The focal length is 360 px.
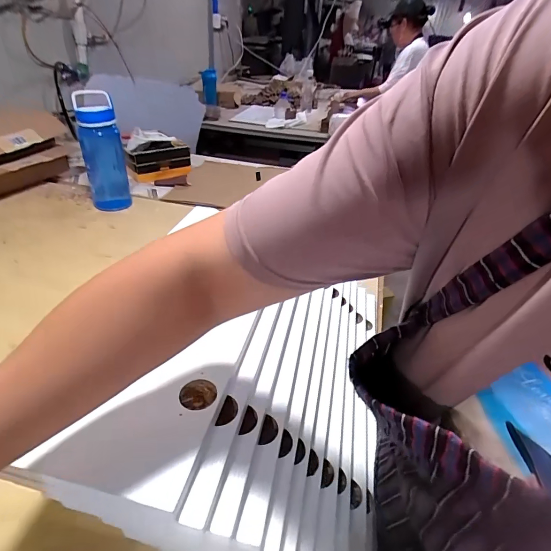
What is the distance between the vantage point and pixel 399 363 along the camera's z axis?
0.274 meters

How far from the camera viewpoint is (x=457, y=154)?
0.178m

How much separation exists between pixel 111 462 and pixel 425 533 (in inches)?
9.67

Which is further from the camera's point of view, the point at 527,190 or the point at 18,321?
the point at 18,321

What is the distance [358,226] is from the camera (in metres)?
0.204

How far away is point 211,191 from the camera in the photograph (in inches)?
53.98

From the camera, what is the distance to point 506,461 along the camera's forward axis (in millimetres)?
199

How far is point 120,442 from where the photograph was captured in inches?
11.38

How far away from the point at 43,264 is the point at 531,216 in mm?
864

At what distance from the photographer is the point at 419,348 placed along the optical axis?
0.837 ft

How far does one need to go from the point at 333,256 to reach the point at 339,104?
2.660 meters

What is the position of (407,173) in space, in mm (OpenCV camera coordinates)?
(68, -52, 187)

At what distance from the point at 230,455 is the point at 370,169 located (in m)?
0.260

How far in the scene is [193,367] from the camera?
1.119ft

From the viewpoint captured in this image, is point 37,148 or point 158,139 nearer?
point 37,148

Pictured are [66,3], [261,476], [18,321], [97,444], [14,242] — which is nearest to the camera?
[97,444]

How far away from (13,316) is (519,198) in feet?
2.483

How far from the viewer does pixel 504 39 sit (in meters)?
0.165

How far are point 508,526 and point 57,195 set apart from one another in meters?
1.309

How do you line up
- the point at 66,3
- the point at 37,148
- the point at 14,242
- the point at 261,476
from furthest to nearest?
1. the point at 66,3
2. the point at 37,148
3. the point at 14,242
4. the point at 261,476

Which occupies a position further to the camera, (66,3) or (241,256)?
(66,3)

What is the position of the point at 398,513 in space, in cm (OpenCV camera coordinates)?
(11.7, 22.7, 33.8)

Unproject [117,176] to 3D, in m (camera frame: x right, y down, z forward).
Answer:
(-0.490, -0.306, 1.100)
